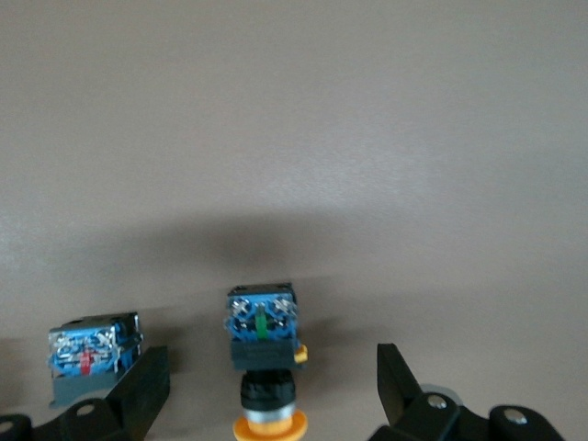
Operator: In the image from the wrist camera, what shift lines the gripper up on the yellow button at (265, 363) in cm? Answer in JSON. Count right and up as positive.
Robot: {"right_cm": -0.5, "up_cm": -1.5}
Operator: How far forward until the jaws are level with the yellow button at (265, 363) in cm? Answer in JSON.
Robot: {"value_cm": 1.7}
